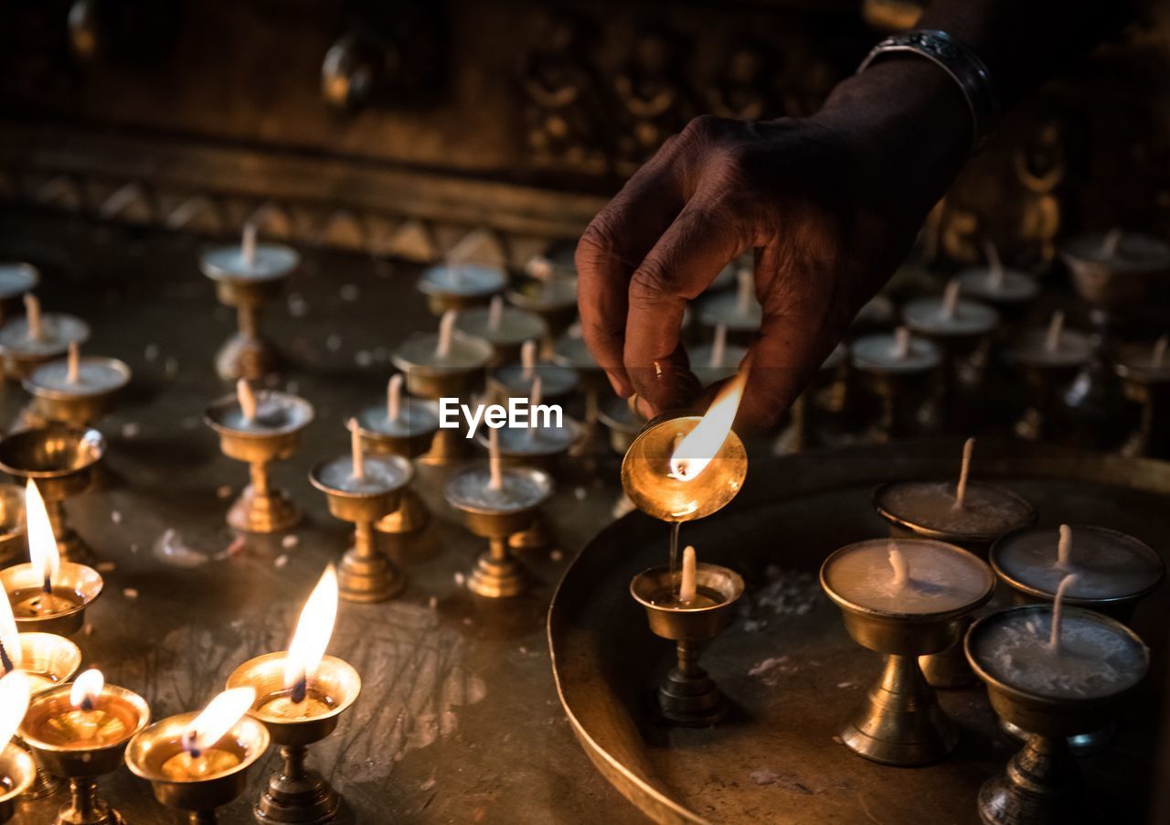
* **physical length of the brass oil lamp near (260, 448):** 2.5 inches.
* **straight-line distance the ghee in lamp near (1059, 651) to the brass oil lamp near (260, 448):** 13.8 inches.
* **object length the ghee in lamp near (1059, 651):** 2.3 inches.
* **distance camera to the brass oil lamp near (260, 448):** 34.5 inches.
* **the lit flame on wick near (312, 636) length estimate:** 1.8 inches.
